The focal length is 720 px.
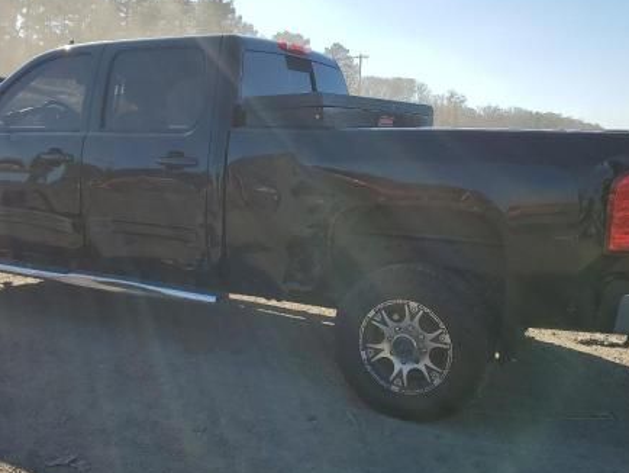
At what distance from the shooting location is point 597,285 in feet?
11.7

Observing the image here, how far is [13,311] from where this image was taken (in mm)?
5752

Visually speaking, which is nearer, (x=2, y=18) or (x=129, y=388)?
(x=129, y=388)

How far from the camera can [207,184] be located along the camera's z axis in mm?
4370

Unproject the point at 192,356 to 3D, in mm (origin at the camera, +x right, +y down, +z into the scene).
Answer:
(-837, 817, 4830)

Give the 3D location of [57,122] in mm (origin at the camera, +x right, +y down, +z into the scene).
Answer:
(-1872, -828, 5143)

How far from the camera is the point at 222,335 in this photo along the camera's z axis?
211 inches

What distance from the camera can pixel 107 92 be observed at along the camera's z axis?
495cm

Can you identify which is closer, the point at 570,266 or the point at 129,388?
the point at 570,266

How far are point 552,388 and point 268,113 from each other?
2493mm

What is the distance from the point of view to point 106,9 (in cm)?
7658

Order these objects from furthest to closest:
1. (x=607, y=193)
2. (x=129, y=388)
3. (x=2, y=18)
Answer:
1. (x=2, y=18)
2. (x=129, y=388)
3. (x=607, y=193)

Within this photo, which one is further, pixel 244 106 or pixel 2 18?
pixel 2 18

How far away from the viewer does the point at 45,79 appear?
527 centimetres

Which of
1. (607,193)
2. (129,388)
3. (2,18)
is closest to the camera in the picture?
(607,193)

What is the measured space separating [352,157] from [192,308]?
8.90 ft

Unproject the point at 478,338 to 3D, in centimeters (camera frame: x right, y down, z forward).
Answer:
(83, 52, 367)

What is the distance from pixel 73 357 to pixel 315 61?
2898mm

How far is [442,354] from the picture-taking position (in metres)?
3.77

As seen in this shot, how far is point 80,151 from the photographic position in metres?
4.89

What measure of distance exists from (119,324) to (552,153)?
354cm

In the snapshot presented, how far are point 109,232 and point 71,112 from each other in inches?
38.2

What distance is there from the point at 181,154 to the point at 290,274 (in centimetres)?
103
